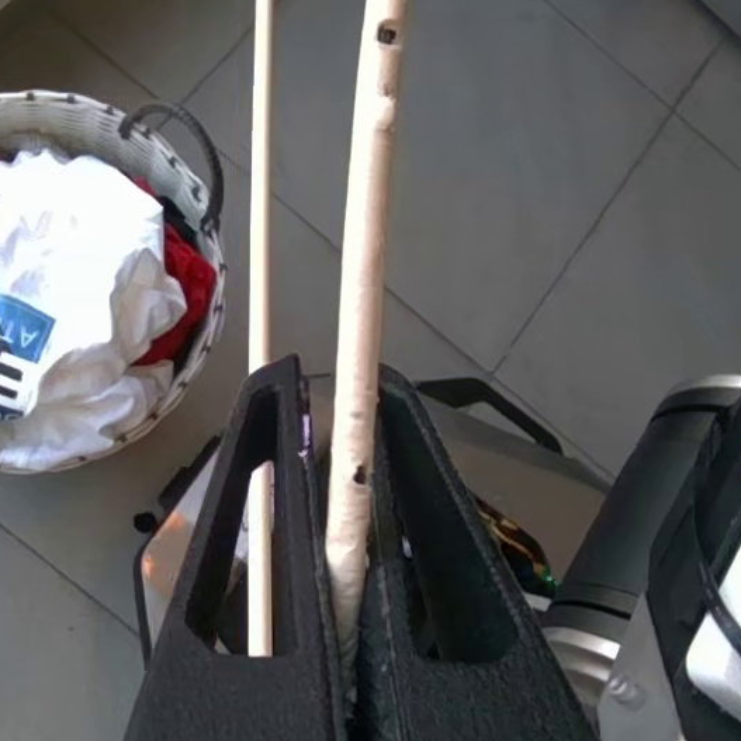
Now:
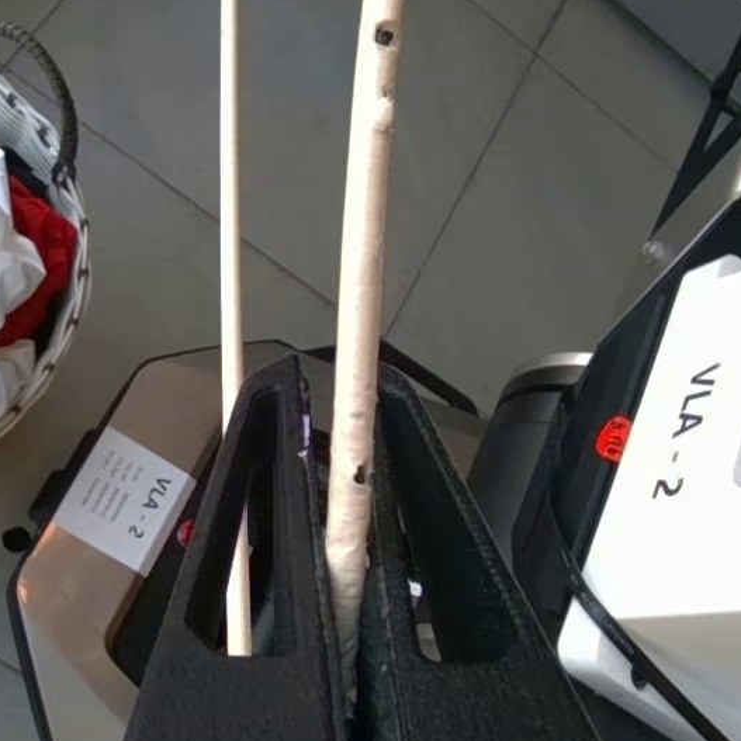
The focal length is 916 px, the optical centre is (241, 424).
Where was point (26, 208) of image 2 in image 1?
[176, 253]
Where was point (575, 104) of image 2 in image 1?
[709, 160]
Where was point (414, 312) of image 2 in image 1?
[523, 351]
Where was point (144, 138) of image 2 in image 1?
[288, 179]
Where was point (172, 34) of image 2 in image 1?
[322, 86]
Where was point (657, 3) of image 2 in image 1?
out of view
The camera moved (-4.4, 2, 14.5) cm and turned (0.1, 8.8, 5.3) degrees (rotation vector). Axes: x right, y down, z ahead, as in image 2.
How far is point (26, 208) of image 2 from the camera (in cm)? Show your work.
Same point in image 1: (176, 253)
Lens distortion: small
With the camera's turn undone = (176, 253) rotated by (-0.1, -8.8, -5.3) degrees = (16, 264)
Disparity in y = 264 − 208 = 56 px
Pixels from centre = 264 − 424 = -160 px
Depth = (focal length × move down − pixels from centre × move ahead) ÷ disparity = (916 × 2 − (-160) × 14.5) ÷ 56 = (1832 − (-2320)) ÷ 56 = 4152 ÷ 56 = 74.1 cm
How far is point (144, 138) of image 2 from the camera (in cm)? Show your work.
Same point in image 1: (288, 179)
Lens distortion: small
With the camera's turn undone = (288, 179) rotated by (-0.1, -8.8, -5.3) degrees = (124, 183)
Disparity in y = 183 − 138 = 45 px
Pixels from centre = 183 − 424 = -241 px
Depth = (focal length × move down − pixels from centre × move ahead) ÷ disparity = (916 × 2 − (-241) × 14.5) ÷ 45 = (1832 − (-3494.5)) ÷ 45 = 5326.5 ÷ 45 = 118.4 cm
